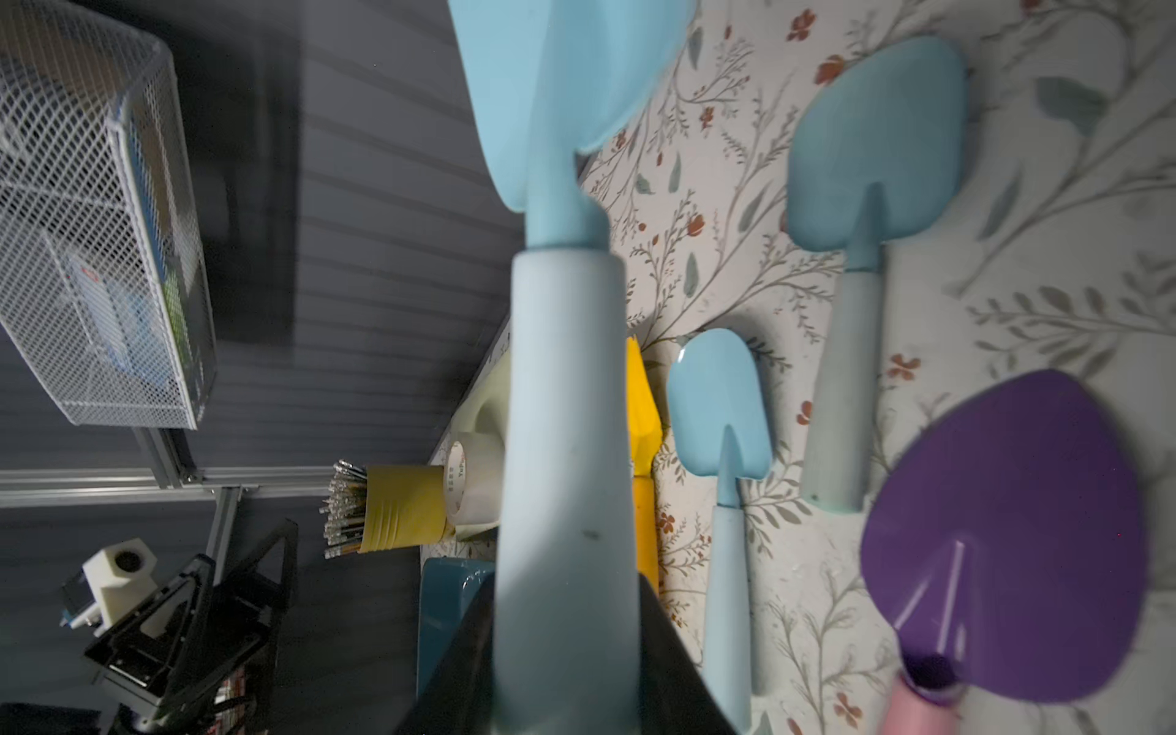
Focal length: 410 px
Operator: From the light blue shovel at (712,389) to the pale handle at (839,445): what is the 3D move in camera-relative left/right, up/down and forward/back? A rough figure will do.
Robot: right: 1 inch / down: 1 inch / back: 3 inches
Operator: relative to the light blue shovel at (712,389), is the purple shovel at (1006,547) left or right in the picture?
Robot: right
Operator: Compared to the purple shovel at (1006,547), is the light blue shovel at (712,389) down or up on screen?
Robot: up
